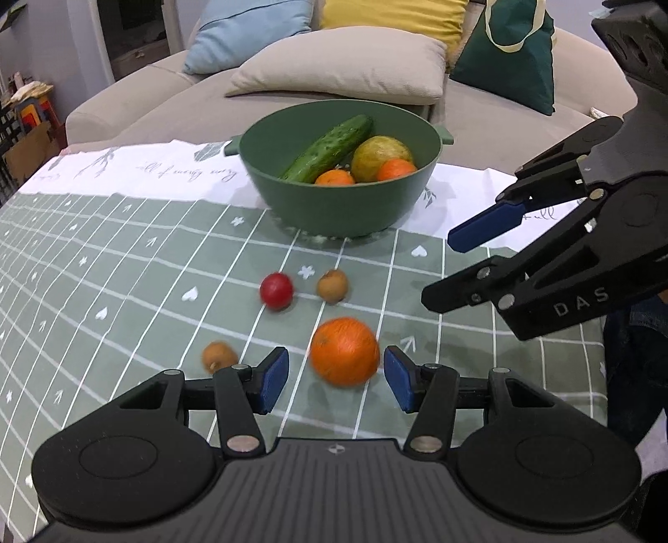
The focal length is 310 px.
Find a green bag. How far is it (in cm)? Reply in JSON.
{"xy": [516, 70], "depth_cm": 47.9}
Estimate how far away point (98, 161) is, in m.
0.472
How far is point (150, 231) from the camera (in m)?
0.317
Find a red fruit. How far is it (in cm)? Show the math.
Location: (277, 289)
Opposite edges: (264, 278), (289, 303)
Apparent size = √((289 − 264)² + (303 − 278)²) = 35 px
Physical size ≈ 2.8 cm
Depth = focal length × physical size ÷ apparent size = 310 × 2.8 ÷ 35 = 24.8 cm
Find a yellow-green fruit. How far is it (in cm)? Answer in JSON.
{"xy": [376, 149], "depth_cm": 29.6}
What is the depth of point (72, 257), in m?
0.296
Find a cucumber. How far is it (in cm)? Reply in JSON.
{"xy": [339, 142], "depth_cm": 31.4}
